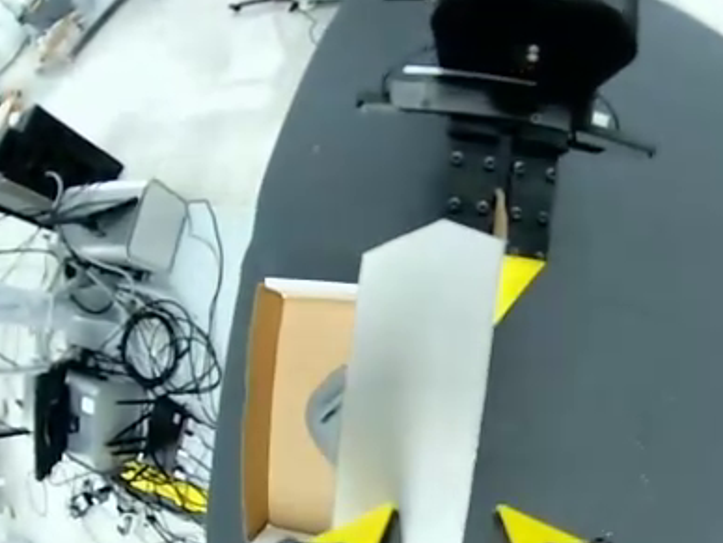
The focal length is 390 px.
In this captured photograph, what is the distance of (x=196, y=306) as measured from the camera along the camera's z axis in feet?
3.44

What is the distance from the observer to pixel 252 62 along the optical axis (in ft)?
4.61

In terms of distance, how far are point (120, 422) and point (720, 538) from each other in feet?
4.12

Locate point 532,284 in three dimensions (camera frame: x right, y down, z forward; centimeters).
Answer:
(13.1, 0.7, 28.2)

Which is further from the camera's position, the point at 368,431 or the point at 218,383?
the point at 218,383

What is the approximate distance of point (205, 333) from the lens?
40.23 inches

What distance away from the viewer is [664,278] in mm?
265

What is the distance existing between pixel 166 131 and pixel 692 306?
1691mm

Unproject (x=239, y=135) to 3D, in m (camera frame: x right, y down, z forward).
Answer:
(-0.448, -0.499, 1.301)

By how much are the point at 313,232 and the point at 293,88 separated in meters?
1.21

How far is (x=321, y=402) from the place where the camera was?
279 millimetres

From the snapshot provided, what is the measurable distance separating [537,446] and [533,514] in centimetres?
5.7

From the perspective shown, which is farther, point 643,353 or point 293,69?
point 293,69

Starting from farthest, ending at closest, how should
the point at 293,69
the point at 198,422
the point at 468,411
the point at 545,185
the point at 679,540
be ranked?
the point at 293,69 → the point at 198,422 → the point at 679,540 → the point at 545,185 → the point at 468,411

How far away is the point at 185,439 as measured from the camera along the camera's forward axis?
0.96m

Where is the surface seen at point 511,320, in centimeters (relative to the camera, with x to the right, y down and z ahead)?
(11.3, 3.5, 27.8)

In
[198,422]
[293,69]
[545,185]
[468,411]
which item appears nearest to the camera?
[468,411]

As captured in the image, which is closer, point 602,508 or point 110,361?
point 602,508

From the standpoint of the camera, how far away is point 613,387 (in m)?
0.25

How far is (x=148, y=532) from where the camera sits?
103.0 centimetres

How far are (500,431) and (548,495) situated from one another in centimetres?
6.8

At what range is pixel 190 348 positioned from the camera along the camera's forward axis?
39.67 inches

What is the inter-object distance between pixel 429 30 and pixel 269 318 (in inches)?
13.01
